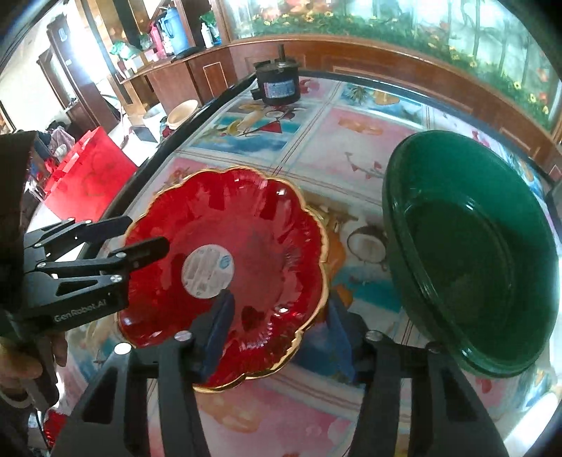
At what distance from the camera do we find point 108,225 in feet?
0.510

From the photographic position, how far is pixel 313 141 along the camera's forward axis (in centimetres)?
21.4

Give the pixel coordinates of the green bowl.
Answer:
[471,246]

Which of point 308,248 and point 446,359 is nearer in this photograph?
point 446,359

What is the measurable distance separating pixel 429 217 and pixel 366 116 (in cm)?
15.9

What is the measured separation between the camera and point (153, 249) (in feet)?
0.459

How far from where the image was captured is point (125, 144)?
180.0cm

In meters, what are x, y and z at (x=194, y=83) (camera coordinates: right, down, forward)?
(-0.475, -0.863, 0.918)

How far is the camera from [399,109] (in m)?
0.234

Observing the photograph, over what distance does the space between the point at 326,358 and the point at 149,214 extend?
174 millimetres

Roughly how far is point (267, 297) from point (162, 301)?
0.269 ft

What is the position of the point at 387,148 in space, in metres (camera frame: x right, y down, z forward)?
(0.117, -0.096, 0.197)

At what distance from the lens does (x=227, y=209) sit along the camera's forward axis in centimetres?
17.4

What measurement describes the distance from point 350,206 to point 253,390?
156mm

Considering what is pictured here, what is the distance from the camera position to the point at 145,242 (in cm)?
13.5

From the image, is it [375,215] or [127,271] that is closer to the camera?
[127,271]

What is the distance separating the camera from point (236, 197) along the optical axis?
0.170 meters

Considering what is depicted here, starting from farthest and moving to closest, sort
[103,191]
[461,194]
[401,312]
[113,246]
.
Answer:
[103,191]
[113,246]
[461,194]
[401,312]
